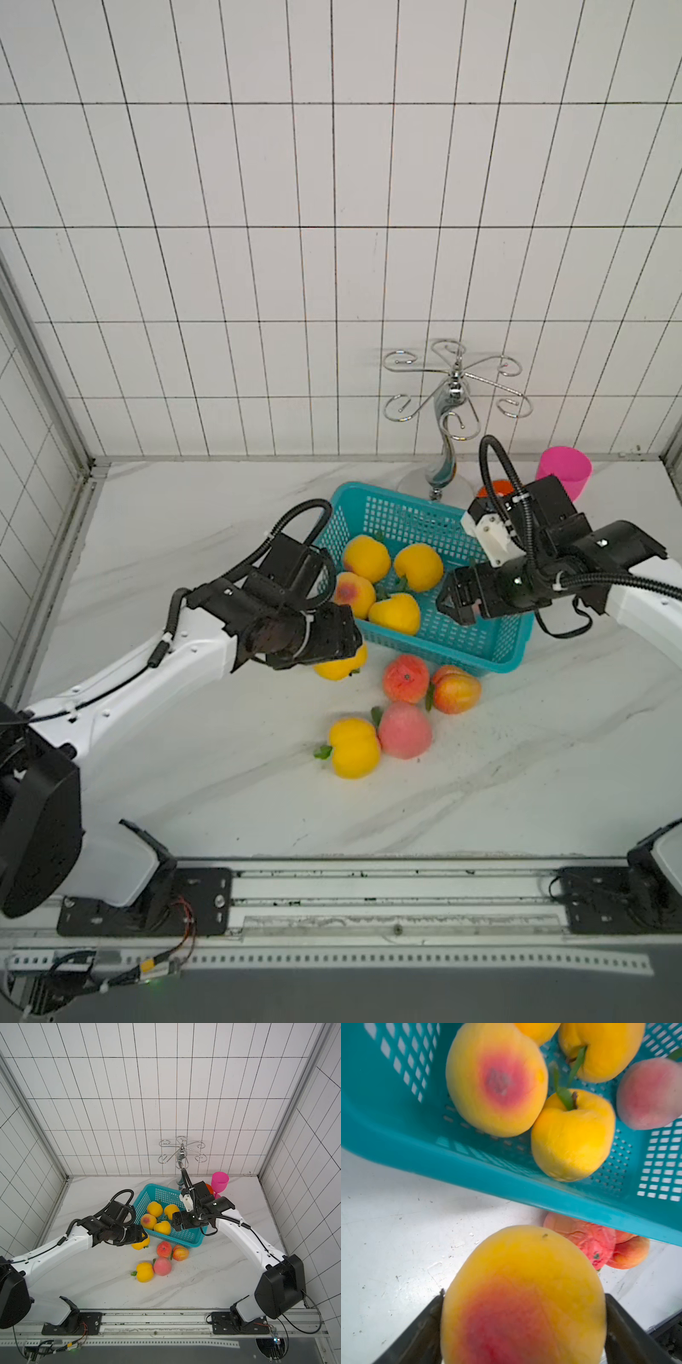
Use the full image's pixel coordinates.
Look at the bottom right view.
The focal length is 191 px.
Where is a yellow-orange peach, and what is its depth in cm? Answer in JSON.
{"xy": [522, 1256], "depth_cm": 7.4}
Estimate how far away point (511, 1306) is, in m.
0.066
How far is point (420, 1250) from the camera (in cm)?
17.9
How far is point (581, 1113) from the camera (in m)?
0.152
